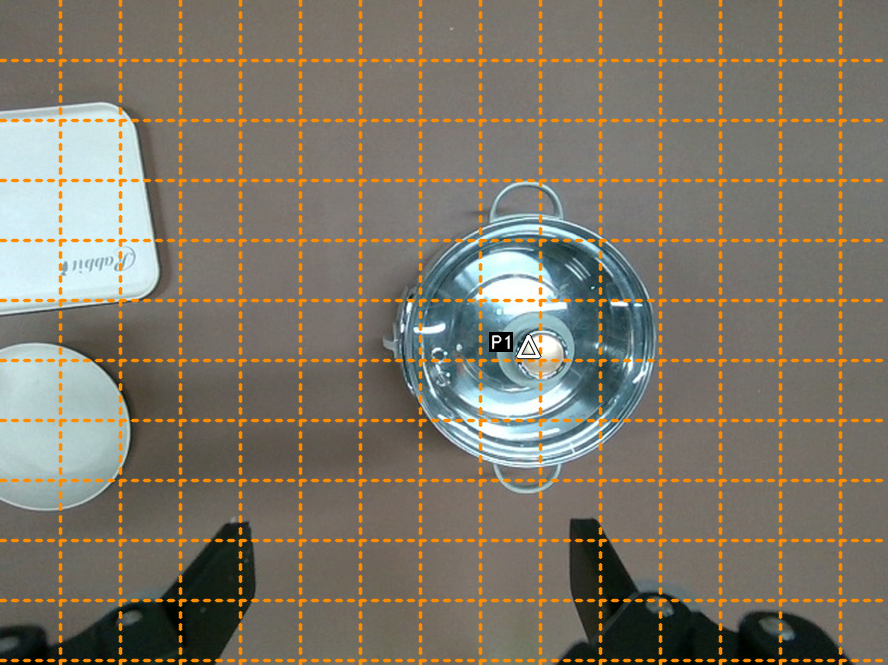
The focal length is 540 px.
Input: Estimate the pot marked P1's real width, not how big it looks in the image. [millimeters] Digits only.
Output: 245
